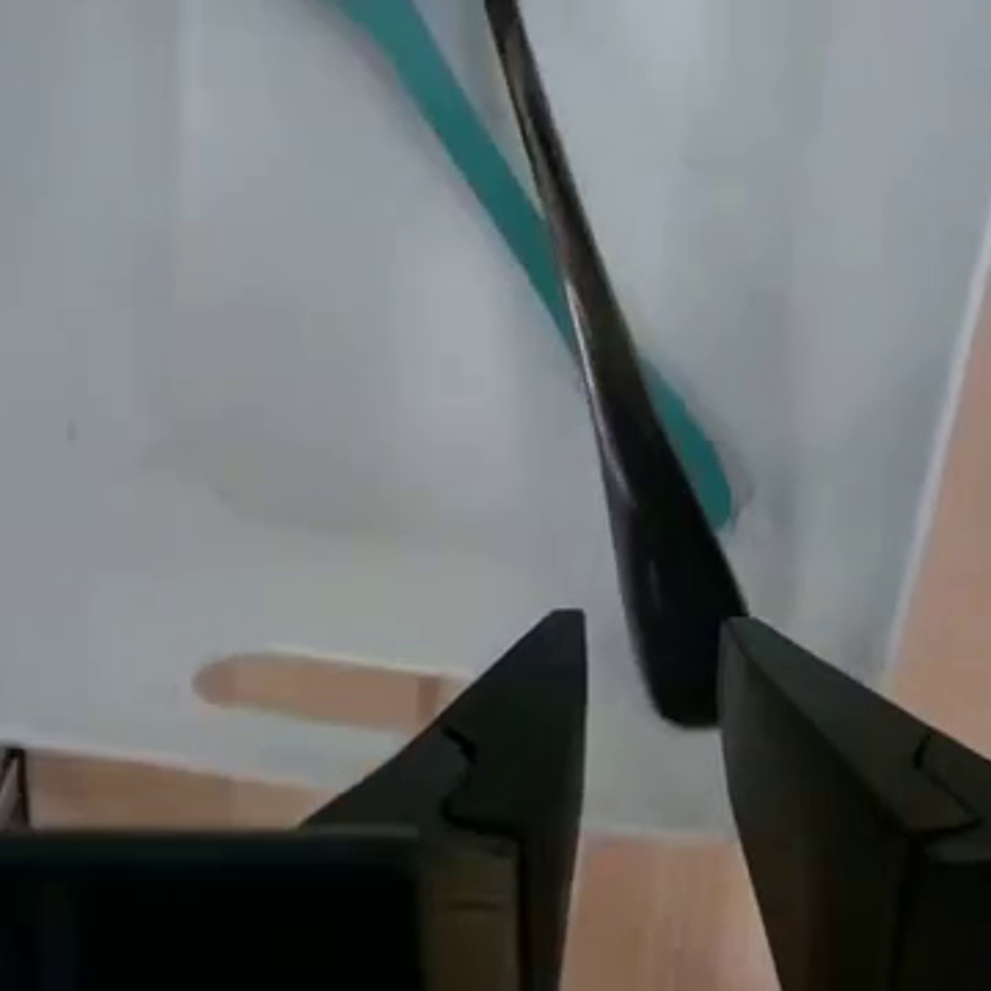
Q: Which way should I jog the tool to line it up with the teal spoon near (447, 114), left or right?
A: Left.
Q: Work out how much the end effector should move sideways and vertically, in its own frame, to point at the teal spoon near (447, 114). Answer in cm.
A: 3.5 centimeters to the left; 6.5 centimeters up.
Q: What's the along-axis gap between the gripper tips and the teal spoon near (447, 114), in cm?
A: About 8.7 centimeters.
